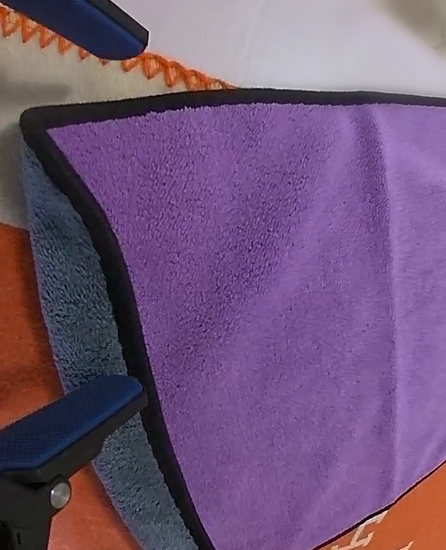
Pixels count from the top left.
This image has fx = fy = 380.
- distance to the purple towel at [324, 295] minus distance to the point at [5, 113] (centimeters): 6.0
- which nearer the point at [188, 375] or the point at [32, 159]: point at [32, 159]
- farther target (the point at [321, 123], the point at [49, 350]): point at [321, 123]
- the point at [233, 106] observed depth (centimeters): 14.5
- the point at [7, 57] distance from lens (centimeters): 11.3
